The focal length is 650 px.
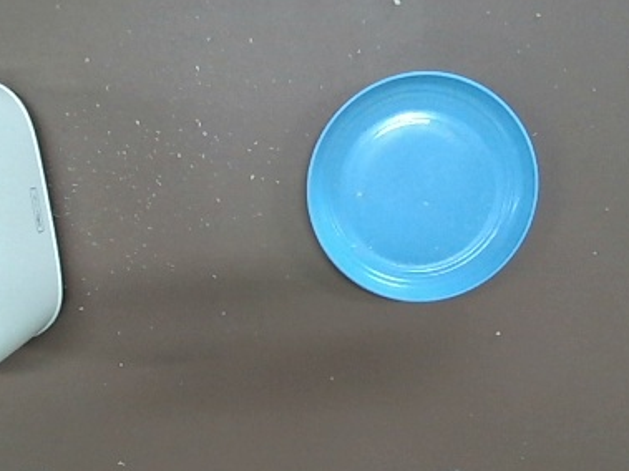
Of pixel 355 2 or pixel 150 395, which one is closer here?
pixel 355 2

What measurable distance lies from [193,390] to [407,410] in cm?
20.4

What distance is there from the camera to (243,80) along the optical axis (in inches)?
21.92

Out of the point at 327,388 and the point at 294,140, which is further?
the point at 327,388

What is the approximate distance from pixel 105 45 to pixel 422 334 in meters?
0.38

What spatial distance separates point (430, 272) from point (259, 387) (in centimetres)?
19.1

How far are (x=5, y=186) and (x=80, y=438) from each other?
267 millimetres

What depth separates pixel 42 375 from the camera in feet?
1.94

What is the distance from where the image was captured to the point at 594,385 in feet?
2.03

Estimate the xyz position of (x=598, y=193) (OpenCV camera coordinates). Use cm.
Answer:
(25.4, -3.8, 58.8)

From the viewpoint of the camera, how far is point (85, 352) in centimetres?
58.9

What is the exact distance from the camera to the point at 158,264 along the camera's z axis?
579 mm

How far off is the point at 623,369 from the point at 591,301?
76 mm

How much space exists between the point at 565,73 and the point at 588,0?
0.06m

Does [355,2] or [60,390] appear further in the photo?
[60,390]

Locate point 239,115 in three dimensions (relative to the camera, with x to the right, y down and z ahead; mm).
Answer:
(-66, -105, 561)

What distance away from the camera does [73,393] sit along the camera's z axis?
595 mm

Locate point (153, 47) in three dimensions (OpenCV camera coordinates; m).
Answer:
(-0.139, -0.162, 0.548)

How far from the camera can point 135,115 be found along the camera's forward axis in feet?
1.83

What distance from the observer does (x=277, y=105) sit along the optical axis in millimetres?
562

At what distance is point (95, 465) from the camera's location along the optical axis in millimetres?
608
